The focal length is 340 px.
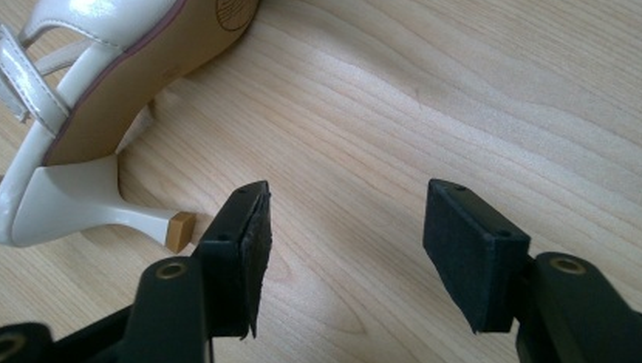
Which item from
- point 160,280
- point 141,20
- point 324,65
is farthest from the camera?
point 324,65

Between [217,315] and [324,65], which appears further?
[324,65]

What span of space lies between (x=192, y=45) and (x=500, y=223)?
123 millimetres

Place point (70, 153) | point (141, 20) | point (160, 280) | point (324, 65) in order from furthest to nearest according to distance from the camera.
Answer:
point (324, 65) > point (70, 153) > point (141, 20) > point (160, 280)

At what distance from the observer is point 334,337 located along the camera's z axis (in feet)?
0.482

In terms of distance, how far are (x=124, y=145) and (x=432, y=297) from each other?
6.58 inches

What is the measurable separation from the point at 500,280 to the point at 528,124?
0.103 meters

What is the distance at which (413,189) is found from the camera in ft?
0.491

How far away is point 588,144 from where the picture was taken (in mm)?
141

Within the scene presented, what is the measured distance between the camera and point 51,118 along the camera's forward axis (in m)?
0.117

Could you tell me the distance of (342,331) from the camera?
147 mm

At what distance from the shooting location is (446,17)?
157mm

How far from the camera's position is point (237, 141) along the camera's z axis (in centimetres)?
16.5

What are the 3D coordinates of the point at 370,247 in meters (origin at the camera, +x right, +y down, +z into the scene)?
(0.022, 0.030, 0.149)

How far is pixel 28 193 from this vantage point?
12.5cm

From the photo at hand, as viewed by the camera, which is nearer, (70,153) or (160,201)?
(70,153)

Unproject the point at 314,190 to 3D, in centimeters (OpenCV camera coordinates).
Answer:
(-0.3, 0.4, 15.6)

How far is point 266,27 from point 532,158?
14.0 centimetres

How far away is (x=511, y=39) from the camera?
151 millimetres

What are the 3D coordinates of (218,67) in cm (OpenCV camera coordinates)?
(-5.2, -5.9, 17.1)

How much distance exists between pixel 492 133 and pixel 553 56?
4.4 centimetres

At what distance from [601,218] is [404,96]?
0.096m

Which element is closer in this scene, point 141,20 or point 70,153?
point 141,20
